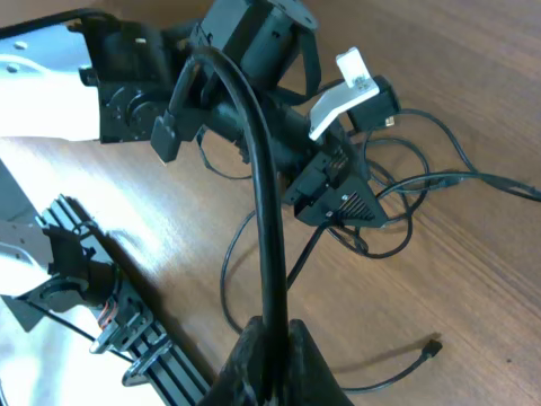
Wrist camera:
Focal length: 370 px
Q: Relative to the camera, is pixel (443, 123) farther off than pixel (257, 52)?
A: Yep
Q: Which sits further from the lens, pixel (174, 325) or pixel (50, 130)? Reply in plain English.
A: Probably pixel (174, 325).
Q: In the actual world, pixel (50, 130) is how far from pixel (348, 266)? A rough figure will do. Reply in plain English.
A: Roughly 15 inches.
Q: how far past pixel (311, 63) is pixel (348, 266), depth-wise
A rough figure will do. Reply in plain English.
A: Just about 8 inches.
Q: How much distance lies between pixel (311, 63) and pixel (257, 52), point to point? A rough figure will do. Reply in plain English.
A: roughly 2 inches
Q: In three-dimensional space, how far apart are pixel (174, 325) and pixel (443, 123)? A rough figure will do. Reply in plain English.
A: My estimate is 19 inches.
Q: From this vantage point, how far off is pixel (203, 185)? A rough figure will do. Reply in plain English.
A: It's 23 inches away.
